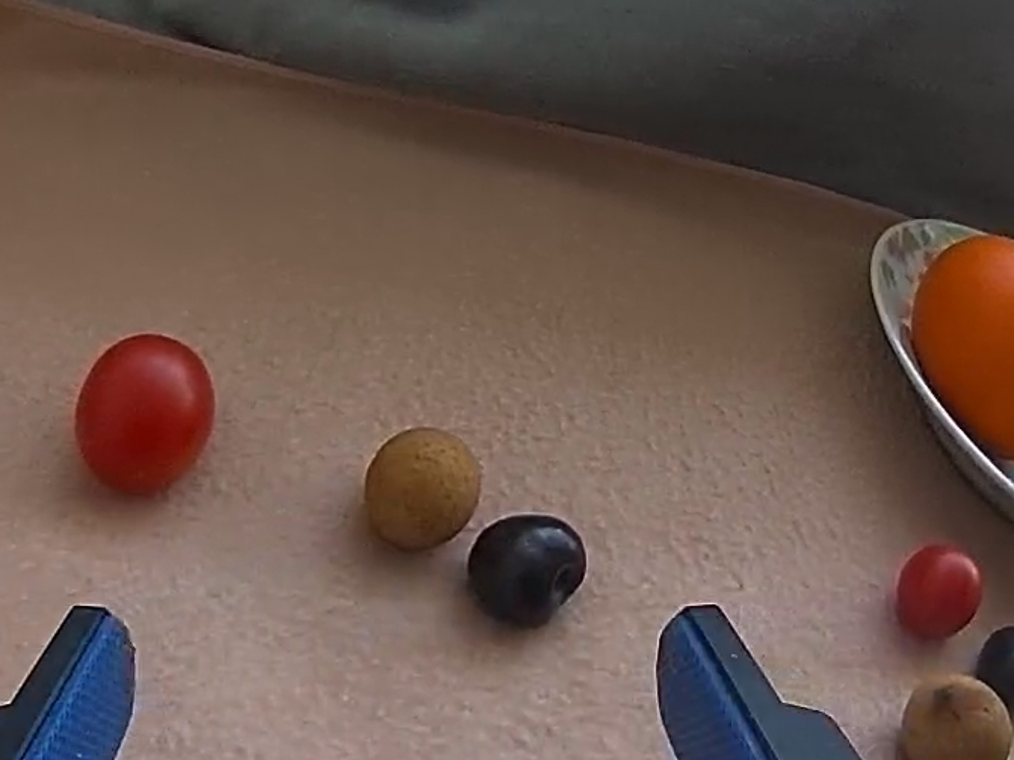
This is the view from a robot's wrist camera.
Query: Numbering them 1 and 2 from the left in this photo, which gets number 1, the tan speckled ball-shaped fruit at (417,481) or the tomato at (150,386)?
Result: the tomato
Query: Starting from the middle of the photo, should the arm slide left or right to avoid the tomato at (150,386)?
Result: right
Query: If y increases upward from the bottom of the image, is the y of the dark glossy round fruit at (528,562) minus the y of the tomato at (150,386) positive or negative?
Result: negative
